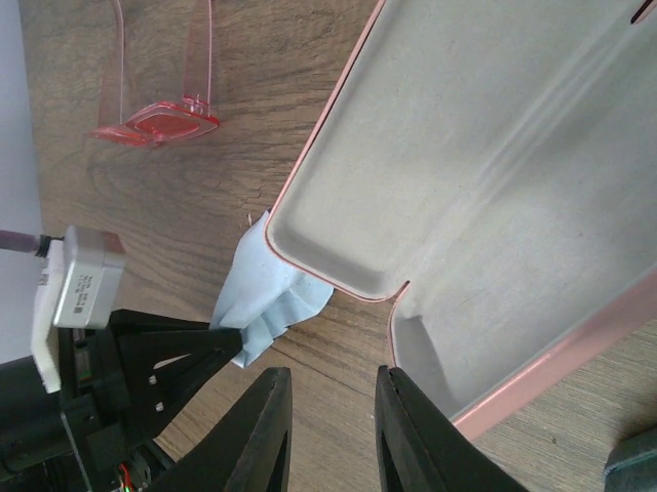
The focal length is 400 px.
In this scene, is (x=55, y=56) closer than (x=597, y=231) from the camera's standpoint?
No

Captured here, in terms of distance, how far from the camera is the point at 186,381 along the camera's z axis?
25.1 cm

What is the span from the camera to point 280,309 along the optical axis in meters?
0.248

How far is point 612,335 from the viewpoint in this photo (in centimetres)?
9.9

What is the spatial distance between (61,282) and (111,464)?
3.81 inches

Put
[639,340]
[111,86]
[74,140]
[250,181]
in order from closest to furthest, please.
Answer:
1. [639,340]
2. [250,181]
3. [111,86]
4. [74,140]

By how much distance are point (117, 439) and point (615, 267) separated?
8.74 inches

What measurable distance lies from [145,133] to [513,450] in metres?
0.307

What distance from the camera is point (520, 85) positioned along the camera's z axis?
14.2 cm

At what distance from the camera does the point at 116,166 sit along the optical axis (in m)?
0.400

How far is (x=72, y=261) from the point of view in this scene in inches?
6.63

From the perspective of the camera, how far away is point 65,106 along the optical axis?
474 mm

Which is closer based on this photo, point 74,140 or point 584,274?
point 584,274

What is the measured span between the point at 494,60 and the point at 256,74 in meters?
0.153

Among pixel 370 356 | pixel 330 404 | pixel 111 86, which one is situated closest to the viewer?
pixel 370 356

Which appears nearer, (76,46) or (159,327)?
(159,327)

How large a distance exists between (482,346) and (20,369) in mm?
219

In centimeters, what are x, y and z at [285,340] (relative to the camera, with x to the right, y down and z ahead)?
(-2.7, 6.2, 26.1)

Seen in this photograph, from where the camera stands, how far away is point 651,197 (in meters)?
0.107

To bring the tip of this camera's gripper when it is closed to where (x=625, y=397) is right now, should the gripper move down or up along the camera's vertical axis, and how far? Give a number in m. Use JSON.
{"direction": "down", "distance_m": 0.020}

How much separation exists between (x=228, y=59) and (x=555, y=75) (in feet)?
0.657

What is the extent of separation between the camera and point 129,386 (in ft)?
0.704

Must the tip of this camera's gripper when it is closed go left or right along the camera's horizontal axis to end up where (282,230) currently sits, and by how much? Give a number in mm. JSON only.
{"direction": "left", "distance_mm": 21}

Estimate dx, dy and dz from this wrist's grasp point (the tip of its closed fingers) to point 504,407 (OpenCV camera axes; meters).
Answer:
(0.052, 0.014, 0.024)

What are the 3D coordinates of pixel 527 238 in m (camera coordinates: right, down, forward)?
(0.071, -0.003, 0.140)

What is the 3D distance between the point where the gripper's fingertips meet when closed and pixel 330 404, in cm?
15.9

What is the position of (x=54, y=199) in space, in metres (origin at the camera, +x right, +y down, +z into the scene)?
(-0.376, -0.065, 0.549)
